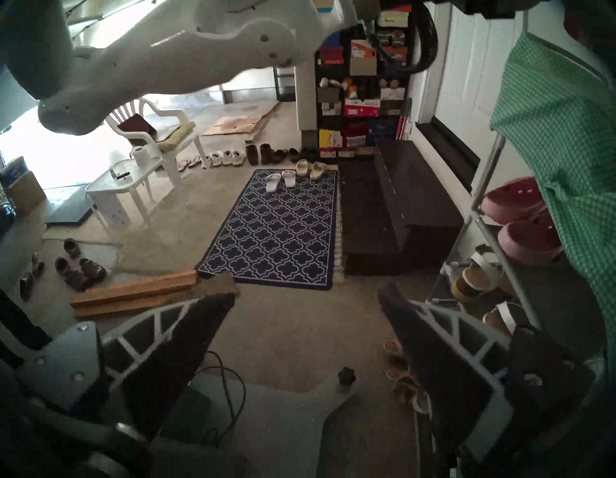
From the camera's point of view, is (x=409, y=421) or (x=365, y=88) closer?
(x=409, y=421)

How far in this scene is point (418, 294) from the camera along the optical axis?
1099 mm

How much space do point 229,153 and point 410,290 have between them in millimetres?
1998

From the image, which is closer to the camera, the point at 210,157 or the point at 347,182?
the point at 347,182

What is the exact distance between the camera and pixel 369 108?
1.785 meters

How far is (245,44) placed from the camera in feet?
0.594

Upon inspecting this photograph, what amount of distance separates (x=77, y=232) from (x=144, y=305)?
47.38 inches

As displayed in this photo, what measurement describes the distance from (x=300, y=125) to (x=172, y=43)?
2165 mm

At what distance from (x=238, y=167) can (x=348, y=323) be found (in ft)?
5.828

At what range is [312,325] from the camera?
103.0 centimetres

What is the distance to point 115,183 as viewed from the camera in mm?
1232

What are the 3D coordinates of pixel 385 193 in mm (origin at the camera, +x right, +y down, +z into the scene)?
(482, -242, 1378)

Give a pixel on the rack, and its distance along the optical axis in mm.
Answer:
(483, 187), 433 mm

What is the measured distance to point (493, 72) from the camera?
2.574 ft

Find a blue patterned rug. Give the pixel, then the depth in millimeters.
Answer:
[276, 233], 1478 millimeters

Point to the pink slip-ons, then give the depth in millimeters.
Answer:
(520, 217), 380 millimeters

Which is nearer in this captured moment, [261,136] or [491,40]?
[491,40]

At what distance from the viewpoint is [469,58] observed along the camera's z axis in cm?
94.4

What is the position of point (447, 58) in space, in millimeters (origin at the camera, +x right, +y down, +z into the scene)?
(838, -1032, 1168)

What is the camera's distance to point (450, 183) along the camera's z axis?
1121 millimetres
